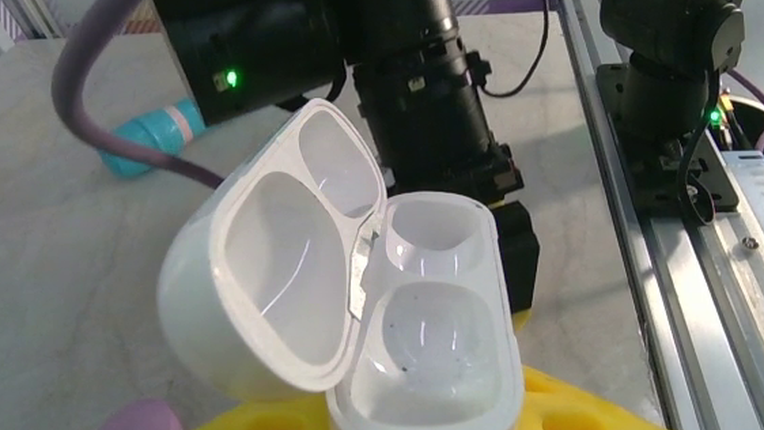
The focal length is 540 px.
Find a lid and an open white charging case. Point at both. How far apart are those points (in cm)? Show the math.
Lid: pixel (272, 276), depth ≈ 5.9 cm
Open white charging case: pixel (428, 358), depth ≈ 6.5 cm
Difference across the image ≈ 2.0 cm
Depth difference = 6.5 - 5.9 = 0.6 cm
Straight-line distance = √(difference across the image² + depth difference²) = √(2.0² + 0.6²) = 2.1 cm
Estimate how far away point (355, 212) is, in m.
0.084
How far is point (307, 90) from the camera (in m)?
0.225
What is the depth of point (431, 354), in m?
0.066
